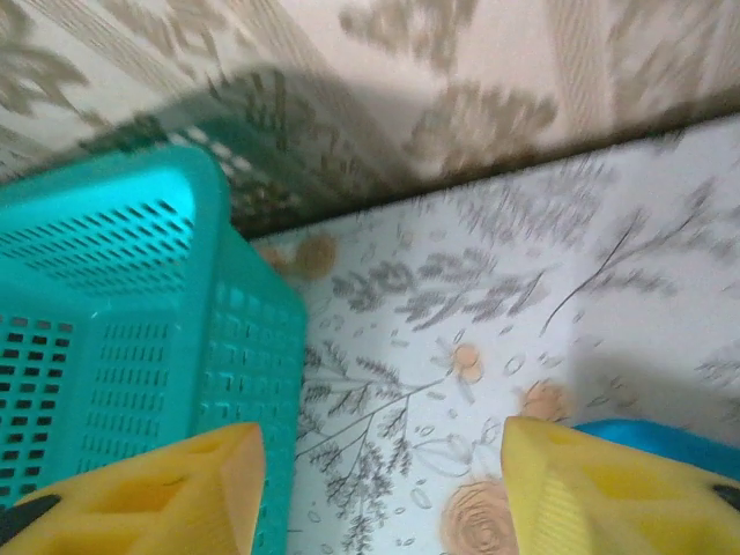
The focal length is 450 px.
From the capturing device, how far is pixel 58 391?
31.1 cm

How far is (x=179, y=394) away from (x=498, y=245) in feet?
0.479

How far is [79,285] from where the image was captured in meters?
0.299

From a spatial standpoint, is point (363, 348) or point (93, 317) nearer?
point (363, 348)

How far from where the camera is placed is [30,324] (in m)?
0.301

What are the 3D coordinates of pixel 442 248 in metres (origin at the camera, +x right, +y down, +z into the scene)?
(0.033, -0.015, 0.221)

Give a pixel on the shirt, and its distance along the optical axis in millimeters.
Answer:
(665,437), 151 millimeters

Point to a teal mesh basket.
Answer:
(104,335)

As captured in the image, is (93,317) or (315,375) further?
(93,317)

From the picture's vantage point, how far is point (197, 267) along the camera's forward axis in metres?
0.146

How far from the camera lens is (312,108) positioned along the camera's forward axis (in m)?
0.184

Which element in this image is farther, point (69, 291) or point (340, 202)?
point (69, 291)

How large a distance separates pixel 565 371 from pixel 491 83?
0.118 m

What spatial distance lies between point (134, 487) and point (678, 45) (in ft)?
0.663

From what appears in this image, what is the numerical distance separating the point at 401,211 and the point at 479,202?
41mm

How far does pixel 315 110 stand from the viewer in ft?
0.610

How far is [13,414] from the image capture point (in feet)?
0.949

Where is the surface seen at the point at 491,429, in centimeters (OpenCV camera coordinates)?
(5.0, 6.4, 18.9)

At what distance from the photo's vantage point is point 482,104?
0.601ft
